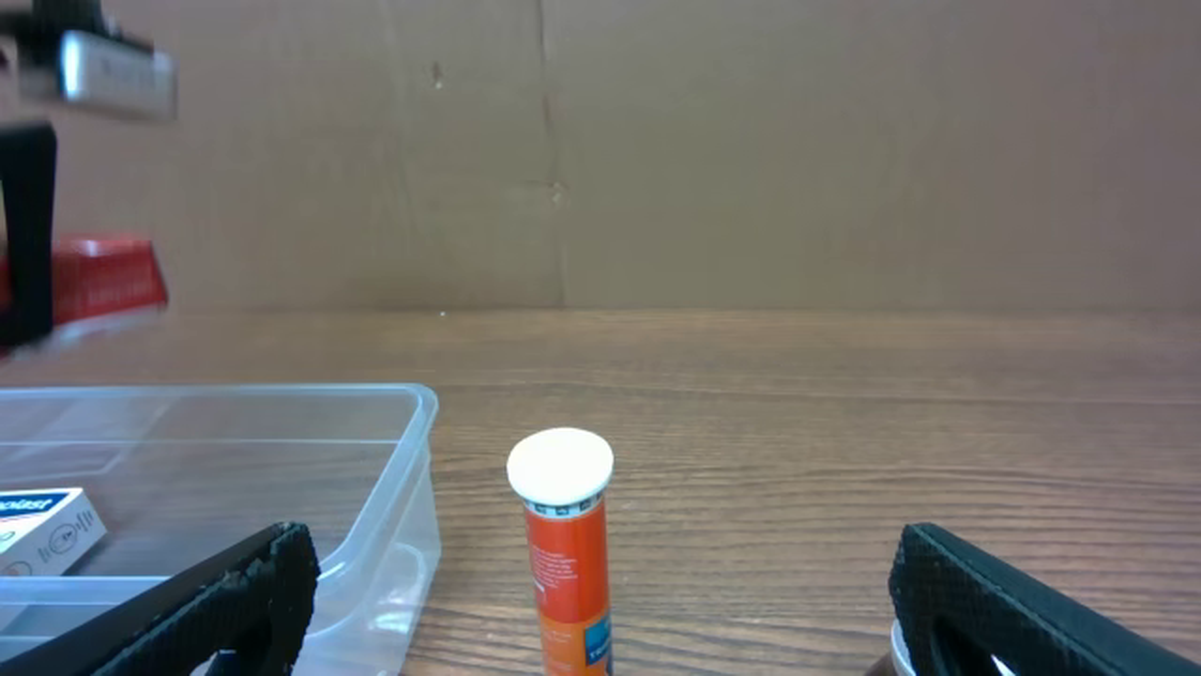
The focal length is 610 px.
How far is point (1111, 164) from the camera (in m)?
0.525
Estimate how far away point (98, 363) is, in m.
0.584
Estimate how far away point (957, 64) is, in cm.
50.4
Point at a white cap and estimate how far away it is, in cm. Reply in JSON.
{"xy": [560, 460], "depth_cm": 19.8}
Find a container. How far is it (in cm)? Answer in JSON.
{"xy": [269, 449], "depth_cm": 34.1}
